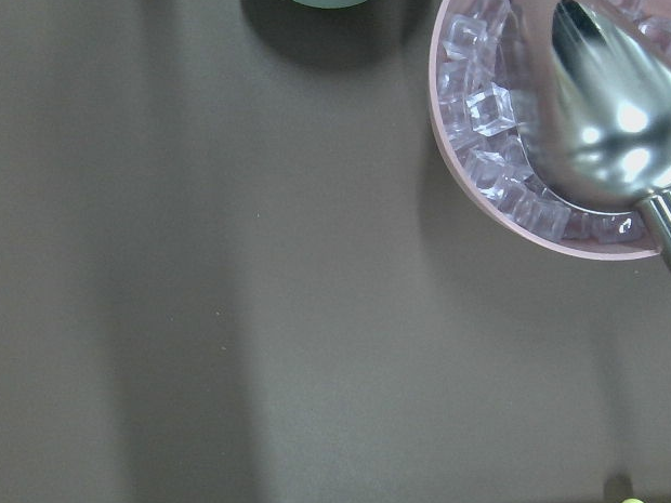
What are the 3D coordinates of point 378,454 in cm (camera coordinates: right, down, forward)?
(3.1, 14.8, 36.4)

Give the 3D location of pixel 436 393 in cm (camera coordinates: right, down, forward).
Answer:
(7.4, 10.4, 36.4)

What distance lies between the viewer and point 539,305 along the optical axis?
14.42 inches

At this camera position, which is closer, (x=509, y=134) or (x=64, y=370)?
(x=509, y=134)

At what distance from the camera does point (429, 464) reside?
0.365 m

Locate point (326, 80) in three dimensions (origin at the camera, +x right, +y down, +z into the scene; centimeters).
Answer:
(-0.7, -12.3, 36.1)

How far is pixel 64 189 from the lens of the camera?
14.03 inches

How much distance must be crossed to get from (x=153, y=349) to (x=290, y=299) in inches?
4.11

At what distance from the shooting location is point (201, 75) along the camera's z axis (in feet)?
1.177

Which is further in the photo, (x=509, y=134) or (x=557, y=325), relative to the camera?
(x=557, y=325)

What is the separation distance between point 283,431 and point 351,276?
0.122 metres

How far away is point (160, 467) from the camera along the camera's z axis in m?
0.359

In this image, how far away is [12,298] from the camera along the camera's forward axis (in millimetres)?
356

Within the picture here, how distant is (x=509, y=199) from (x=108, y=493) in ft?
1.120

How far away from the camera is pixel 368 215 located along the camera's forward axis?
0.362m

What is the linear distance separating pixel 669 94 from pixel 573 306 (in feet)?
0.533

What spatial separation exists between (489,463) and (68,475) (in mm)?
304

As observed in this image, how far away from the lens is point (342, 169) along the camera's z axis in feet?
1.186

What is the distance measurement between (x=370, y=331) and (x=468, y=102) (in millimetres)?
170

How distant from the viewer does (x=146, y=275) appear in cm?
35.8

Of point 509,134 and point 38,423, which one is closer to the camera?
point 509,134
